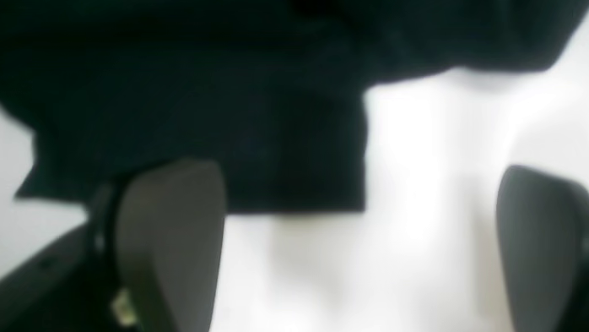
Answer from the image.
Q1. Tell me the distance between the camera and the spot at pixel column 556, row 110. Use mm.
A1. It's 170 mm away.

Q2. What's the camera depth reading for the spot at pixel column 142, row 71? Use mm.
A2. The depth is 248 mm.

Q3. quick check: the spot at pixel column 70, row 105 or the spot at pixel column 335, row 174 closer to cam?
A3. It's the spot at pixel column 335, row 174.

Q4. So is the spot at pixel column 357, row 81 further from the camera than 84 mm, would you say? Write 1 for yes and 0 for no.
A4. 1

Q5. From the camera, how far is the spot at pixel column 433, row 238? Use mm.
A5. Roughly 183 mm from the viewpoint.

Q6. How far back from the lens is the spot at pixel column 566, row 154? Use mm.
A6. Roughly 167 mm from the viewpoint.

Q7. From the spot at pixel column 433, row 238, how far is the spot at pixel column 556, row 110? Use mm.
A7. Around 69 mm.

